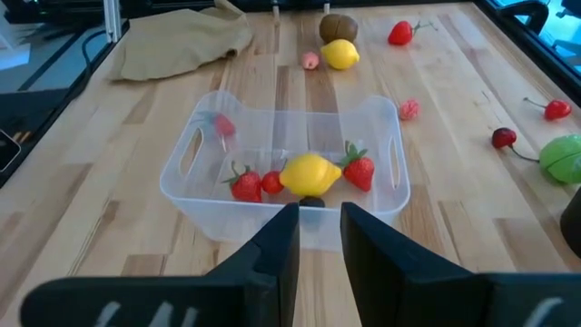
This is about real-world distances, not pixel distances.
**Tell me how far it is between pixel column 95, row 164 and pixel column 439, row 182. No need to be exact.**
Roughly 16 in in a straight line.

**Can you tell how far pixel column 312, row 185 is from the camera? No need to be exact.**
Roughly 11 in.

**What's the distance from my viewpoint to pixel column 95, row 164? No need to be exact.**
Estimated at 14 in.

